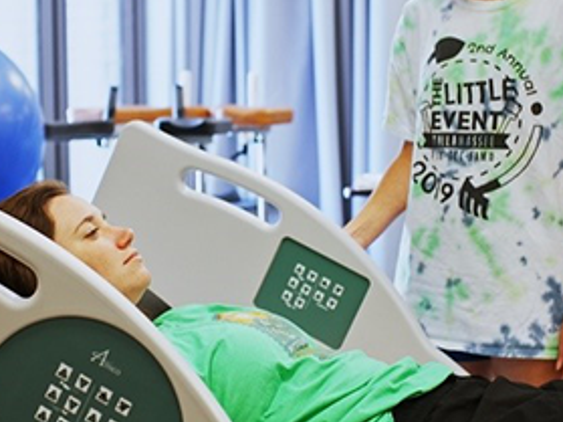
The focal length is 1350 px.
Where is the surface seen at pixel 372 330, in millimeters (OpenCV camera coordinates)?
(140, 184, 2084)

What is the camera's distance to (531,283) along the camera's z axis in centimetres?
210

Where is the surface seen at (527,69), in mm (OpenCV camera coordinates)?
(377, -216, 2059)

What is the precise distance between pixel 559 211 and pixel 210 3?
301 centimetres

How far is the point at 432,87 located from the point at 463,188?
17 centimetres

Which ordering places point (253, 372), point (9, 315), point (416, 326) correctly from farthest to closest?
point (416, 326) > point (253, 372) > point (9, 315)

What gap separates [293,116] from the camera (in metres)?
4.71

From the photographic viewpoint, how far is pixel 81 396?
4.38 ft

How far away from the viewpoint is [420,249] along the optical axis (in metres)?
2.18

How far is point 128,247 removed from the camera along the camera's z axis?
1.77 m

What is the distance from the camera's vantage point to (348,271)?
6.95 feet

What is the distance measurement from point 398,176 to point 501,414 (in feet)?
2.56

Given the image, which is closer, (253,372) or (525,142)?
(253,372)

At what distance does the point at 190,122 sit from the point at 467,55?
162 cm

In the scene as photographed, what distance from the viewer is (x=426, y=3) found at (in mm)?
2210

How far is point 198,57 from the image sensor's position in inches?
197

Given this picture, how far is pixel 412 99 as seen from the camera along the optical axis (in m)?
2.26

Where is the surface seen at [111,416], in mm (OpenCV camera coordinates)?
(-167, 202, 1327)

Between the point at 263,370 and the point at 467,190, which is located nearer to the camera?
the point at 263,370

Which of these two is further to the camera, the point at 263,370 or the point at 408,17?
the point at 408,17

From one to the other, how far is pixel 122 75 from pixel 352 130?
0.96m

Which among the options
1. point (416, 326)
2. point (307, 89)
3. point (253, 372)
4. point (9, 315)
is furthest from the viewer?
point (307, 89)

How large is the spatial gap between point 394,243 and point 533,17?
8.62 feet
